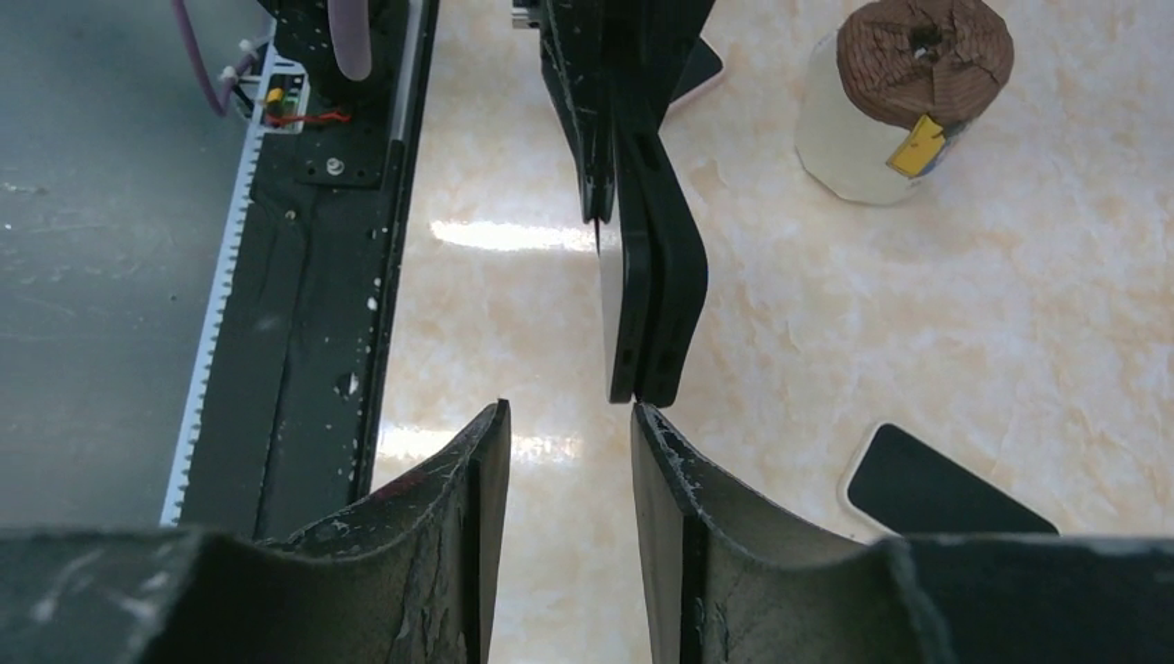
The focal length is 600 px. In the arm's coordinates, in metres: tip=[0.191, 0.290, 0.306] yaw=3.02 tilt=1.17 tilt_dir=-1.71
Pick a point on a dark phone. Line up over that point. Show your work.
Dark phone: pixel (911, 487)
Going straight down, the gripper lands at: (558, 484)
Gap right in the image ≈ 0.252 m
Gap up in the image ≈ -0.003 m
Image right, in the arm's axes = (cos(yaw), sin(yaw)) = (cos(3.02), sin(3.02)) = (-0.993, 0.121)
Image up, in the arm's axes = (-sin(yaw), cos(yaw)) = (-0.121, -0.993)
Move = gap right × image right + gap up × image up = 0.252 × (-0.993, 0.121) + (-0.003) × (-0.121, -0.993) = (-0.250, 0.033) m
New position = tip + move = (0.191, 0.290) + (-0.250, 0.033) = (-0.059, 0.323) m
Length of the move = √((-0.250)² + 0.033²) = 0.252 m
Lined up already (within 0.02 m)? 0.252 ≥ 0.02, so no
